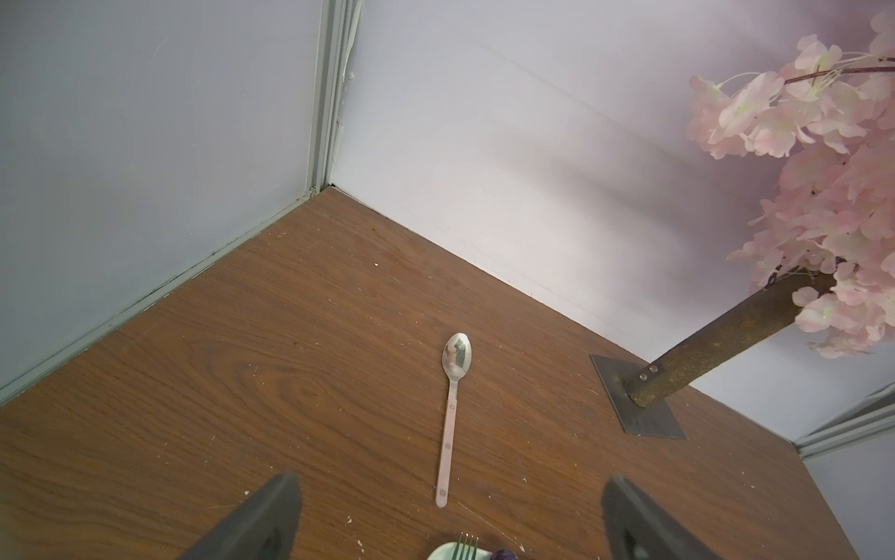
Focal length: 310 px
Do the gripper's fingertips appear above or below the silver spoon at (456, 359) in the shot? below
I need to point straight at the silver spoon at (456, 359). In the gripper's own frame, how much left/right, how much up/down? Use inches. right 0.4in and down 6.7in
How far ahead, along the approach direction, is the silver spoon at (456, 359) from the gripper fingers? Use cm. 29.0cm
